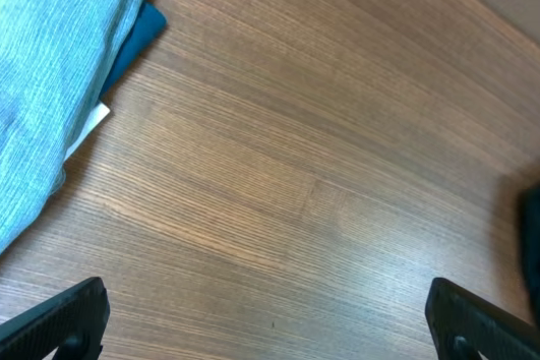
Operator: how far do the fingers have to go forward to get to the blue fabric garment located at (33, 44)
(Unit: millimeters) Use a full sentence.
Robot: The along-axis distance from the fingertips to the blue fabric garment located at (33, 44) works out to 172 mm.
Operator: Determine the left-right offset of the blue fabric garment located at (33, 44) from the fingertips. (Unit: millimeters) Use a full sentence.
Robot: The lateral shift required before the jaws line up with the blue fabric garment located at (33, 44) is 164 mm to the left.
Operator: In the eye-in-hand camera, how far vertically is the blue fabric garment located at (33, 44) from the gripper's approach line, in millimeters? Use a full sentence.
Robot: Measured in the wrist cam image, the blue fabric garment located at (33, 44)'s vertical distance from the end effector's aim line is 56 mm up.
